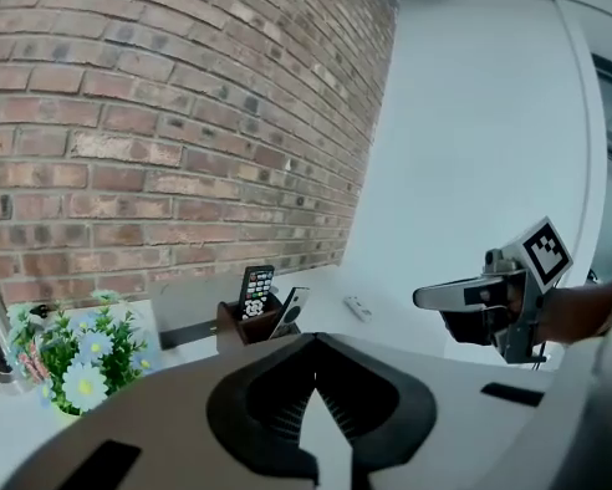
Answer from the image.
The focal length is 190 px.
1. Determine the distance from the point at <306, 159> to the black remote seen at <255, 287>. [m] Round it. Just the number.
0.51
2. Determine the distance from the point at <284, 268> to the point at <431, 225>. [m] Round it. Just the number.
0.69
3. Determine the distance from the point at <388, 223> to the point at <340, 270>. [m] Round it. Just the number.
0.35
4. Determine the distance from the point at <282, 235> to the point at <276, 204>. [m] Round it. Just the number.
0.12
5. how far past the point at <282, 235> is the point at <388, 223>, depth-wise
[m] Round it. Just the number.
0.22
